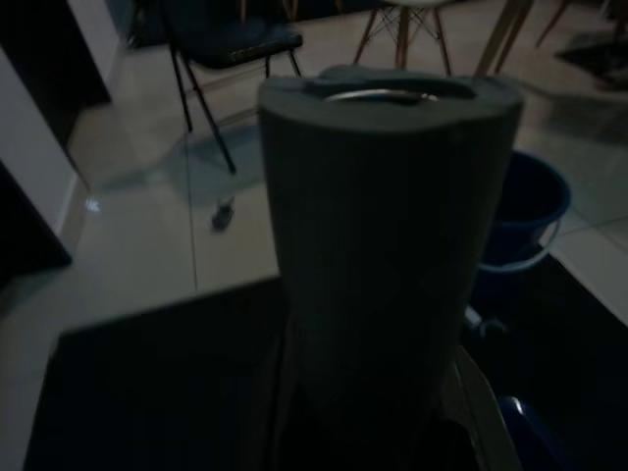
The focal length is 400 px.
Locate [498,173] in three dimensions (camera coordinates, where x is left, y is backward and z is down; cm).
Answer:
(-2.8, -6.3, -1.0)

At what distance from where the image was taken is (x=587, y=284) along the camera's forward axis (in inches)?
38.84

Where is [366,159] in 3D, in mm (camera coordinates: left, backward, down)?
(-7, -53, -10)

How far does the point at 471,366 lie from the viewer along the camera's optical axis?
0.080m

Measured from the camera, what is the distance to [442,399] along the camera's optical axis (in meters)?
0.072

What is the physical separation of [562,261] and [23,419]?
4.272ft

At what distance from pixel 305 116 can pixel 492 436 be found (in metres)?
0.059

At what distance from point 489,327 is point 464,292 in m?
0.934

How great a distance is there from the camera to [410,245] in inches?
2.38

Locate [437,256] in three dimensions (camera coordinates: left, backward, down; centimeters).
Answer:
(-1.9, -6.3, 0.3)

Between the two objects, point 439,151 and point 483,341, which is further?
point 483,341

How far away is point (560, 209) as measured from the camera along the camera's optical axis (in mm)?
764

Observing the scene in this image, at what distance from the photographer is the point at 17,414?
844mm

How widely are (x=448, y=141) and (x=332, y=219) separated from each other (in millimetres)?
19

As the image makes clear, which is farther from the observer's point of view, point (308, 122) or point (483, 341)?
point (483, 341)

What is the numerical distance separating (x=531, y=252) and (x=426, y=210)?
3.066 feet

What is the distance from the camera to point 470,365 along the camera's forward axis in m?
0.080

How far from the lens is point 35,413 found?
83.9 centimetres

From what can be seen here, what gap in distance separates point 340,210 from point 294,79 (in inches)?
1.05

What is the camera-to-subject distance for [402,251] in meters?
0.061

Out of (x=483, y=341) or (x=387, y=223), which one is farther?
(x=483, y=341)
